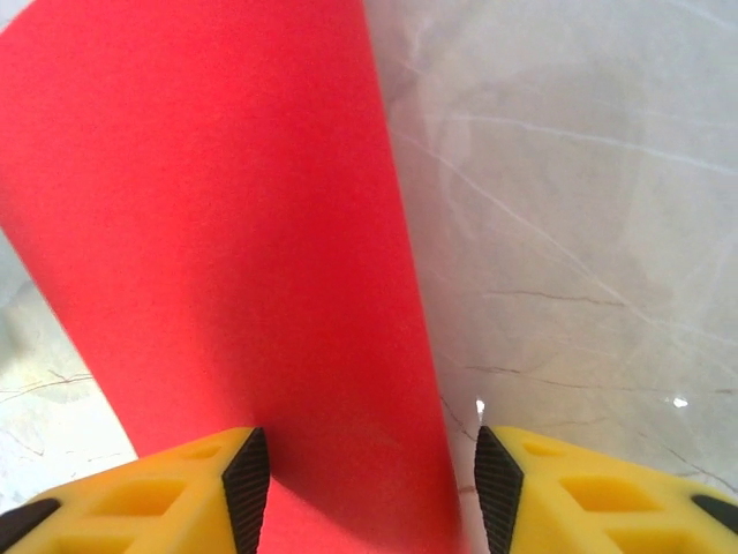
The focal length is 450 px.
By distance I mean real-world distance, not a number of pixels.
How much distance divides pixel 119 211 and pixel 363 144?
0.050m

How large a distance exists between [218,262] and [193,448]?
0.112 ft

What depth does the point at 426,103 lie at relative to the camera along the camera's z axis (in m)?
0.084

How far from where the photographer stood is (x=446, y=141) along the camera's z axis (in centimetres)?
8.4

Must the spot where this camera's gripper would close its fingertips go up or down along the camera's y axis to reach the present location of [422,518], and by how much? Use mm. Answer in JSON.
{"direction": "down", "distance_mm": 18}

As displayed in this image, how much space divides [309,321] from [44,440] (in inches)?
5.21

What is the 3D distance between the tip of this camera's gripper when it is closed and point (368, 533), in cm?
2.3

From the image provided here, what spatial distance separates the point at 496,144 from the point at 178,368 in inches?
3.15

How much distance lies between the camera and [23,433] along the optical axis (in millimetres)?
160

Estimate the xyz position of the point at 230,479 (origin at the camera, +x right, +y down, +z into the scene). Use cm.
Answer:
(-2.1, 3.2, 7.2)

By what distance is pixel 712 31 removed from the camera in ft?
0.220

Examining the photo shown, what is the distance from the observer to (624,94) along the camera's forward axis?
0.073 m

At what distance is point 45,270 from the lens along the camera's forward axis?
0.100 m

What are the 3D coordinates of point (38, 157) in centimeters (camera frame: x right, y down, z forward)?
(-6.5, -2.4, 8.9)

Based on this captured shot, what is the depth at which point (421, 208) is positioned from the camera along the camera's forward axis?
0.293ft

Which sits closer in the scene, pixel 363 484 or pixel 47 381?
pixel 363 484

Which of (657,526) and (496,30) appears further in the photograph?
(496,30)

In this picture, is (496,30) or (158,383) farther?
(158,383)

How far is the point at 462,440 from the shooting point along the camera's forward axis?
0.331 feet

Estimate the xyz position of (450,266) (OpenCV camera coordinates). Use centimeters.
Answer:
(1.7, -0.3, 9.1)

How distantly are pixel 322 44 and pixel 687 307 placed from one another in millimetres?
77

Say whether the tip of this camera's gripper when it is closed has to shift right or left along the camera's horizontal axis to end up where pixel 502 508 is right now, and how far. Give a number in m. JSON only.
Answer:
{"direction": "right", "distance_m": 0.022}

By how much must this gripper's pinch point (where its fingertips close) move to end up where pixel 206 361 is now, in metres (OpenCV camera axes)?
(-0.035, -0.017, 0.003)

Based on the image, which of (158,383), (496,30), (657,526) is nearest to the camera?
(657,526)

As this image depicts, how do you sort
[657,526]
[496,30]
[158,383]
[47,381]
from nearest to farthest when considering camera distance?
1. [657,526]
2. [496,30]
3. [158,383]
4. [47,381]

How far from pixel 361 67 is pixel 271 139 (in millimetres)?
20

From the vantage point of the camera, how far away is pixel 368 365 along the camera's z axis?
8.8 cm
